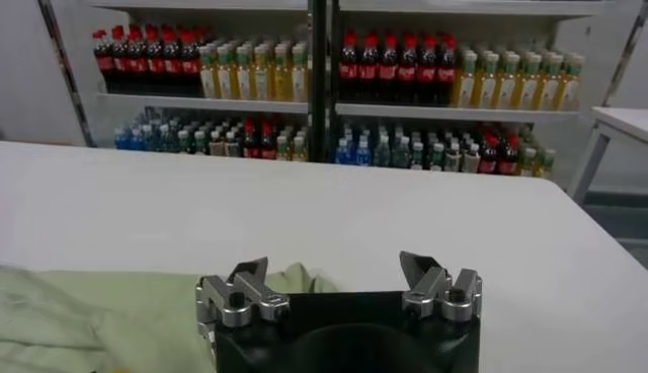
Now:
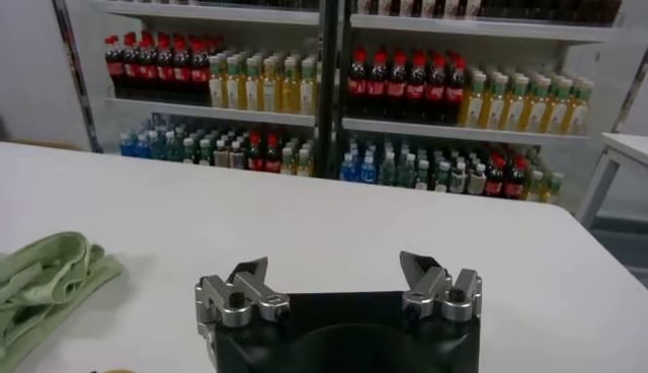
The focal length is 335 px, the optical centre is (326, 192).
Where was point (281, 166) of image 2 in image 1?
[277, 154]
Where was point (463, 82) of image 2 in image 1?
[454, 62]
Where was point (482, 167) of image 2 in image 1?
[476, 147]
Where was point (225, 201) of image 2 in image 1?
[222, 189]
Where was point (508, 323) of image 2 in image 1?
[497, 291]
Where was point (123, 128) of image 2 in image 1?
[116, 123]
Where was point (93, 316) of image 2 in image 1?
[103, 302]
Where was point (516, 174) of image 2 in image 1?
[510, 153]
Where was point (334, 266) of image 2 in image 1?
[331, 245]
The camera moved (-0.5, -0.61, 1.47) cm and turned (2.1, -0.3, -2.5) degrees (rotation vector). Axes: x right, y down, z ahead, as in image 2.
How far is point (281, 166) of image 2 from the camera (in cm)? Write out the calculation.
Same point in image 1: (277, 154)
Lens distortion: small
Corrected for the turn = (277, 154) rotated by (-2.1, 0.3, 2.5) degrees = (280, 164)
Disparity in y = 164 − 166 = -2 px, too small to triangulate
Estimated depth ≈ 142.0 cm
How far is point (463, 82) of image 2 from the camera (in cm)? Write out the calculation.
Same point in image 1: (454, 62)
Lens distortion: small
Corrected for the turn = (454, 62) rotated by (-2.1, 0.3, 2.5) degrees = (460, 81)
Disparity in x = 460 − 463 = -3 px, too small to triangulate
Estimated depth ≈ 122.0 cm
